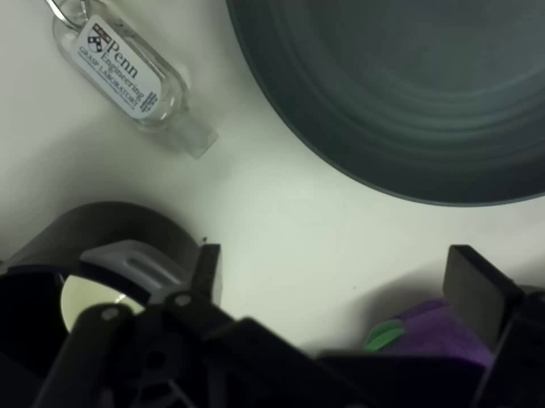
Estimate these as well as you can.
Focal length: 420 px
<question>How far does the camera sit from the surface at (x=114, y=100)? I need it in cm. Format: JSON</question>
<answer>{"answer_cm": 21.0}</answer>
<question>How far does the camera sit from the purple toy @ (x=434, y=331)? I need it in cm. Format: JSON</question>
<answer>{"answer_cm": 24.5}</answer>
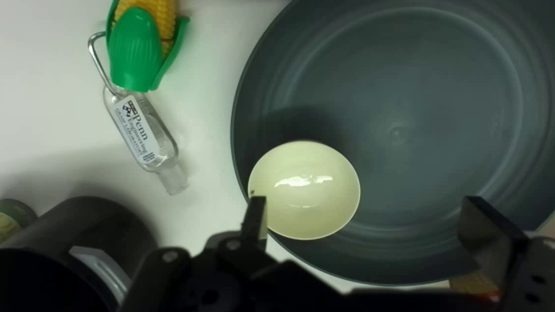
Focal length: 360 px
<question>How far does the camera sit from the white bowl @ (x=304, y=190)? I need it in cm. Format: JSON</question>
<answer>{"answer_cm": 27.0}</answer>
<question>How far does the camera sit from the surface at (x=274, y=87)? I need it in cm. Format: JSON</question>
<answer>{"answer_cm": 27.6}</answer>
